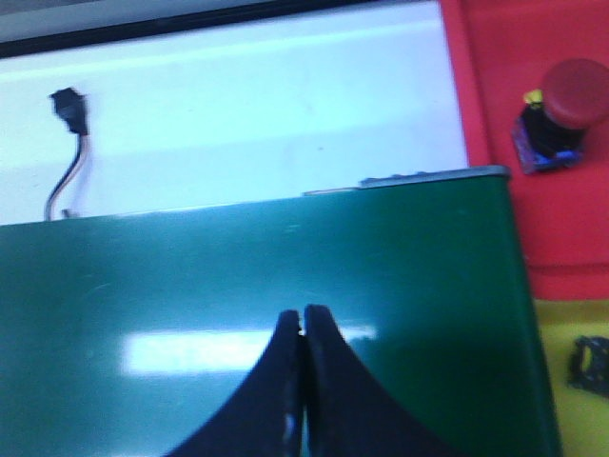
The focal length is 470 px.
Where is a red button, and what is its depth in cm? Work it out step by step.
Position in the image: (576, 85)
Edge pixels: (574, 59), (574, 129)
Apparent size = 129 − 59 = 70 px
Physical size ≈ 3.8 cm
Distance = focal length × physical size / apparent size = 470 × 3.8 / 70 = 25.5 cm
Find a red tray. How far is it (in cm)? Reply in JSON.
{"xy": [504, 42], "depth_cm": 34.2}
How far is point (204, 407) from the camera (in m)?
0.239
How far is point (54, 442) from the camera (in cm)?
24.6
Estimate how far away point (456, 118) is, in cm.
33.4
